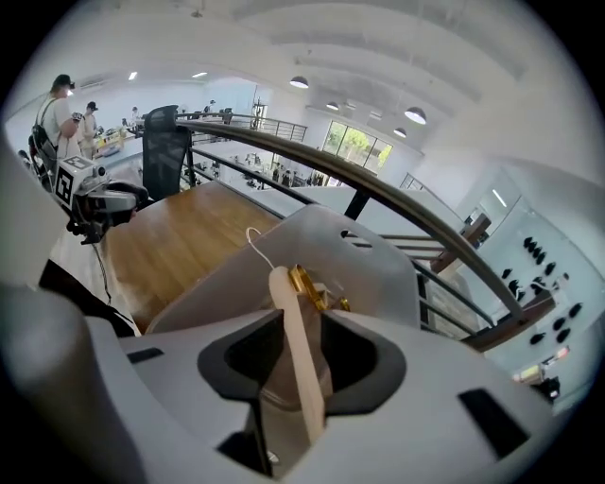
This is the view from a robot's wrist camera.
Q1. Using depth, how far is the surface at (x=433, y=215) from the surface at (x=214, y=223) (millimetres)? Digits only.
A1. 857

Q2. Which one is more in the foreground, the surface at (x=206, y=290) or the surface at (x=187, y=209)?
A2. surface at (x=206, y=290)

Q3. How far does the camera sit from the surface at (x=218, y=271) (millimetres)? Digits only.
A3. 152

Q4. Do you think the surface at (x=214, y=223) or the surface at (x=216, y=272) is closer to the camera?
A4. surface at (x=216, y=272)

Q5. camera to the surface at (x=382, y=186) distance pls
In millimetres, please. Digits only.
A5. 474

